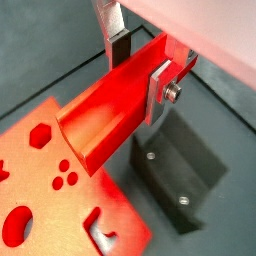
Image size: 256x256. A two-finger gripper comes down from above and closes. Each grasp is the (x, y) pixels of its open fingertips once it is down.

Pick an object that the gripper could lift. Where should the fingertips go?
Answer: [[149, 206], [161, 172]]

